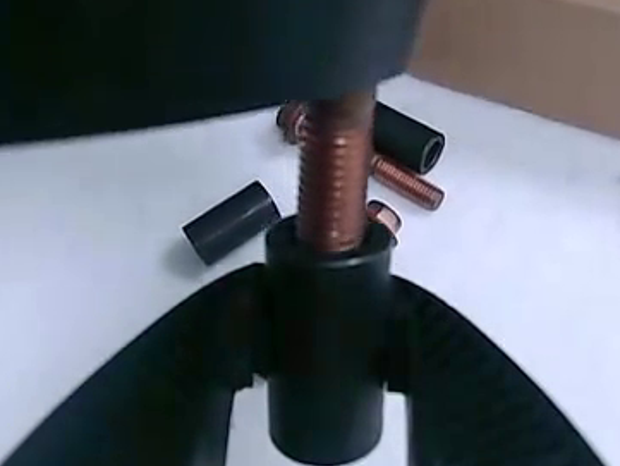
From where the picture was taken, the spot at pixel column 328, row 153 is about 0.105 metres away.
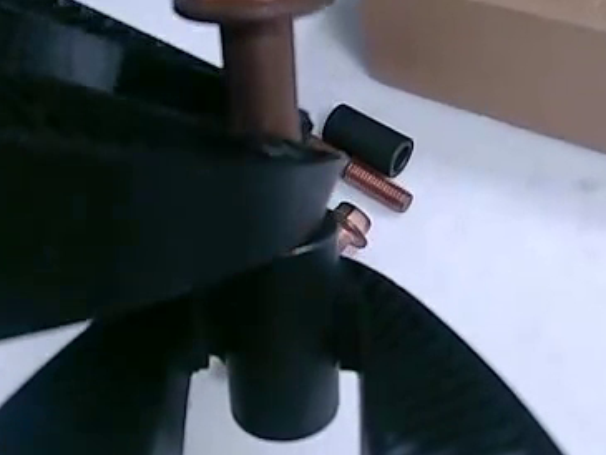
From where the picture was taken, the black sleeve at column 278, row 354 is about 0.124 metres away.
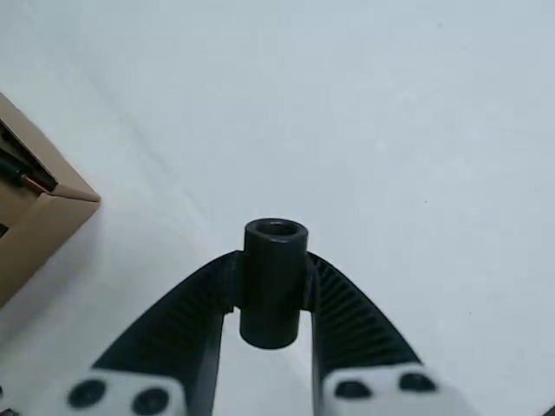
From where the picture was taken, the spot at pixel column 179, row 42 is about 0.312 metres away.
